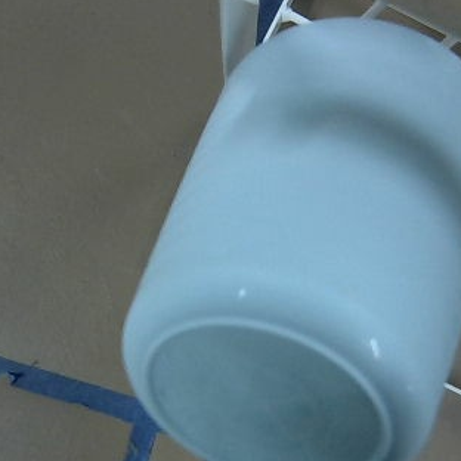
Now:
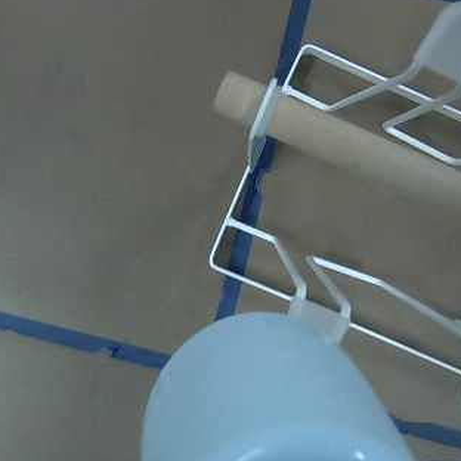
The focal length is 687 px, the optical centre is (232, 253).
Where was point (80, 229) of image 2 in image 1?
out of view
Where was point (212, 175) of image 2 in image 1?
[164, 137]
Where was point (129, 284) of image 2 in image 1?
[43, 283]
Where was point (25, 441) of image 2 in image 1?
out of view
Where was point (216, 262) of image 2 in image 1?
hidden
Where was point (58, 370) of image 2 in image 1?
out of view
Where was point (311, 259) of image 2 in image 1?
hidden
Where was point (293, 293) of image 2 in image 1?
hidden
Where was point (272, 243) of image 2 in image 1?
hidden
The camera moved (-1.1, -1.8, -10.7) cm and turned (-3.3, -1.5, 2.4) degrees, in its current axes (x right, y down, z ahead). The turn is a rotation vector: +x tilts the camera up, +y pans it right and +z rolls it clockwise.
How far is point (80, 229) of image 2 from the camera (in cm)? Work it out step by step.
In image 1: out of view, so can't triangulate
Depth ≈ 38.6 cm
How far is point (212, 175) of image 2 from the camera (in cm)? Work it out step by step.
In image 1: (164, 137)
Lens distortion: small
With the camera's turn undone = (164, 137) rotated by (3.3, 1.5, -2.4) degrees = (176, 99)
Disparity in y = 99 − 175 = -76 px
Pixels from centre = 99 − 253 = -154 px
Depth = (focal length × move down − pixels from centre × move ahead) / disparity = (687 × (-1.8) − (-154) × (-10.7)) / (-76) = (-1236.6 − 1647.8) / (-76) = -2884.4 / (-76) = 38.0 cm
